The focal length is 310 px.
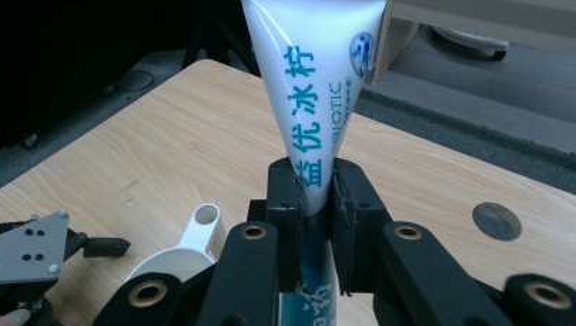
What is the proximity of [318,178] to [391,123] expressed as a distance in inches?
52.80

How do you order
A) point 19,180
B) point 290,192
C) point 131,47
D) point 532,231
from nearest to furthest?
1. point 290,192
2. point 532,231
3. point 19,180
4. point 131,47

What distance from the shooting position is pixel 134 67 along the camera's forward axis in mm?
1750

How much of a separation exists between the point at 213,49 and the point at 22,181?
125.2 centimetres

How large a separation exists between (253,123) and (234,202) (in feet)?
0.485

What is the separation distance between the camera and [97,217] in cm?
37.7

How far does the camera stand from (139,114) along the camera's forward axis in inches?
19.96

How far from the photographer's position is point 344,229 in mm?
83

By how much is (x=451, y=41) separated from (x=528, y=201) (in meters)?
1.676

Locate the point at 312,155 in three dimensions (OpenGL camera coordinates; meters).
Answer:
(0.007, 0.002, -0.088)

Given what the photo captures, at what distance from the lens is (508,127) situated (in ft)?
4.173

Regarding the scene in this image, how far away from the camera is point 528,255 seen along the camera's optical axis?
0.321m

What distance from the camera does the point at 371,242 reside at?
0.252 ft

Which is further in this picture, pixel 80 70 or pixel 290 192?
pixel 80 70

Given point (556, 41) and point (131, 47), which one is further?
point (131, 47)

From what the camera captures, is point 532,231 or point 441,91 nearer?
point 532,231

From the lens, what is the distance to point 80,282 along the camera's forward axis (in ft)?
1.062

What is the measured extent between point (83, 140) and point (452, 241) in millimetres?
525

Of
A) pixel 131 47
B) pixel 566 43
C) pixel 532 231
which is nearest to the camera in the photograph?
pixel 532 231

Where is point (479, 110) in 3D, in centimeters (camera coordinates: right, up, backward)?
(83.4, 23.0, -135.0)

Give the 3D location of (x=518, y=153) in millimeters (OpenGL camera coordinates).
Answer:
(888, 39, -1197)

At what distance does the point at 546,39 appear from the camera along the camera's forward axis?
106.2cm

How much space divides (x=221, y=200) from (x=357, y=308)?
0.646ft
